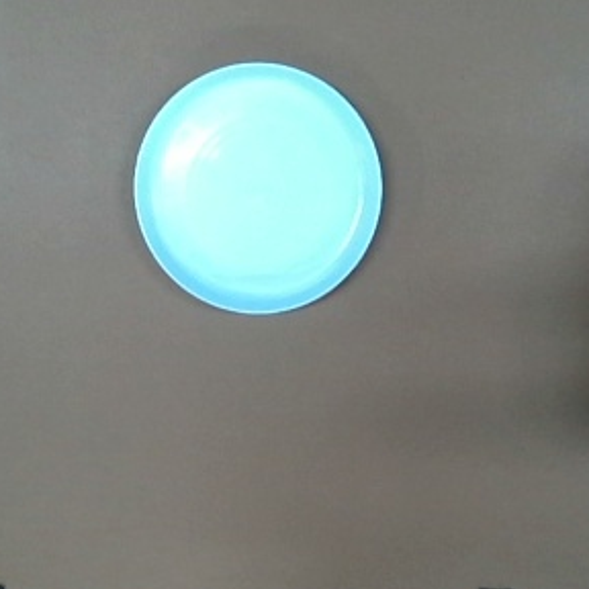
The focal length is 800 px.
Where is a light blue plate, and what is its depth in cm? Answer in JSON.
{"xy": [258, 187], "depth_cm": 60.6}
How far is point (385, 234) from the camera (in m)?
0.616
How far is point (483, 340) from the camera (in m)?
0.629
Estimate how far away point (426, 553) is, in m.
0.659
